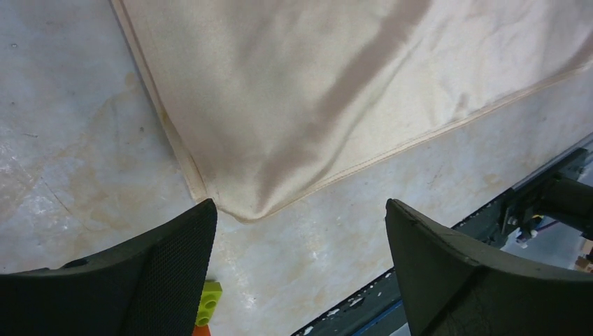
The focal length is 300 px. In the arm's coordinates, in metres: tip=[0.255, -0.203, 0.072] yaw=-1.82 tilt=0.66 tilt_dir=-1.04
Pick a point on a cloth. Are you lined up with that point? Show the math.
Cloth: pixel (308, 85)
Where the gripper would land if it went straight down: (255, 162)
Error right in the picture ≈ 0.037 m
Error up in the picture ≈ 0.048 m
Picture right, in the arm's axes = (cos(yaw), sin(yaw)) = (cos(-1.82), sin(-1.82)) = (-0.247, -0.969)
Picture up, in the arm's axes = (-sin(yaw), cos(yaw)) = (0.969, -0.247)
Move = error right × picture right + error up × picture up = 0.037 × (-0.247, -0.969) + 0.048 × (0.969, -0.247) = (0.037, -0.048) m
Goal = tip + move = (0.255, -0.203) + (0.037, -0.048) = (0.292, -0.251) m
Distance to move = √(0.037² + (-0.048)²) = 0.061 m
Lined up (within 0.02 m)? 0.061 ≥ 0.02, so no
